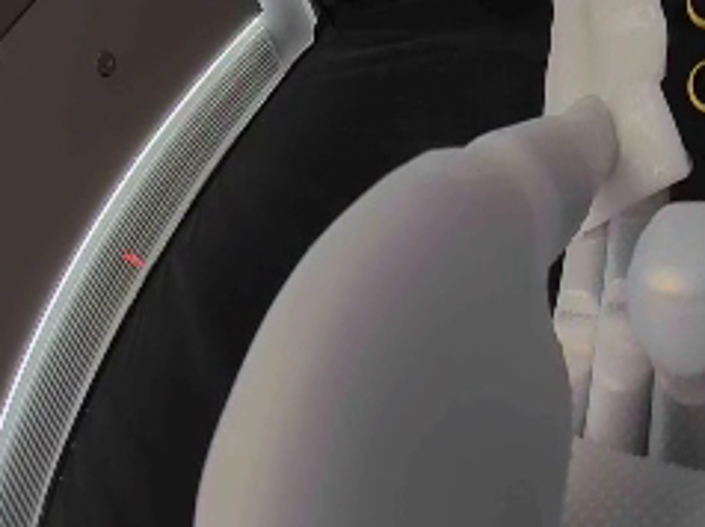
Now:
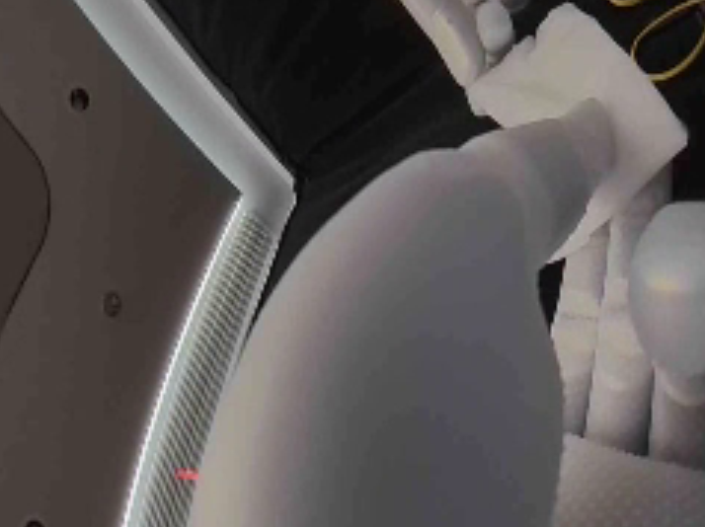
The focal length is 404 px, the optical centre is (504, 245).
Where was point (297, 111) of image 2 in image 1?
out of view
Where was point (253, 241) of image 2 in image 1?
[260, 59]
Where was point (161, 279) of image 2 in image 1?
[160, 60]
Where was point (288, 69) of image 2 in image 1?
out of view
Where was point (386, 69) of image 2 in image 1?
out of view
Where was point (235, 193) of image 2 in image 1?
[256, 8]
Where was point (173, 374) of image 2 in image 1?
[146, 157]
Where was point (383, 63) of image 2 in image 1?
out of view
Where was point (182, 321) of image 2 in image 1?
[169, 109]
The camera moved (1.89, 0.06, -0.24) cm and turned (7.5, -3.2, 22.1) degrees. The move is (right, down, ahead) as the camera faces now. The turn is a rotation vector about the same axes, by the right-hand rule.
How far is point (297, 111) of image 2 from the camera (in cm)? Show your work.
In image 1: out of view, so can't triangulate
Depth by eye: about 141.3 cm
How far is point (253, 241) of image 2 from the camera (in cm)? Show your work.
In image 1: (260, 59)
Lens distortion: too large to triangulate
Depth by eye: about 140.6 cm
